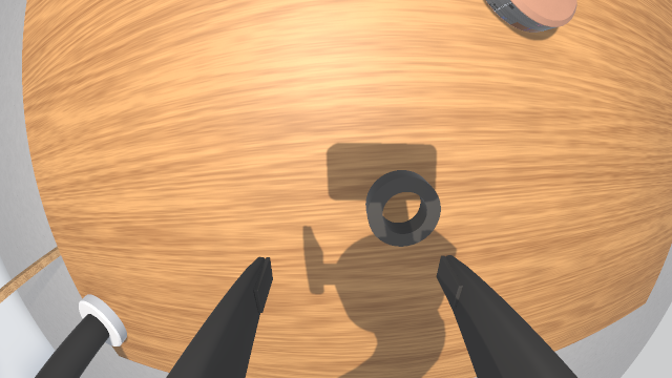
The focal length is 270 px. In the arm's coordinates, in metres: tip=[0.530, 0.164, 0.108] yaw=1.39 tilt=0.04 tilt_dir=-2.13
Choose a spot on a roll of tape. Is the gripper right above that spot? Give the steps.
Roll of tape: pixel (412, 226)
Going straight down, the gripper lands at: (352, 199)
Error right in the picture ≈ 0.046 m
Error up in the picture ≈ -0.017 m
Picture right, in the arm's axes = (cos(yaw), sin(yaw)) = (cos(1.39), sin(1.39)) = (0.180, 0.984)
Picture up, in the arm's axes = (-sin(yaw), cos(yaw)) = (-0.984, 0.180)
Move = error right × picture right + error up × picture up = 0.046 × (0.180, 0.984) + (-0.017) × (-0.984, 0.180) = (0.025, 0.042) m
New position = tip + move = (0.530, 0.164) + (0.025, 0.042) = (0.555, 0.206) m
Length of the move = √(0.025² + 0.042²) = 0.049 m
Lined up (within 0.02 m)? 0.049 ≥ 0.02, so no
